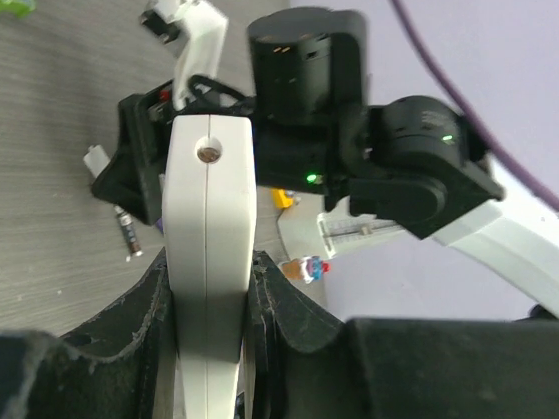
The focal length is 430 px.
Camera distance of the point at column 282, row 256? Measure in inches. 27.7 inches
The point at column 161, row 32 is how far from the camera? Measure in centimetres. 28.1 centimetres
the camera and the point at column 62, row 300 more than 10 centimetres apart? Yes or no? yes
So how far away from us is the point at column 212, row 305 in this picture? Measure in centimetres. 10.9 centimetres
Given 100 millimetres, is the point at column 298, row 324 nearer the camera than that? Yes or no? yes
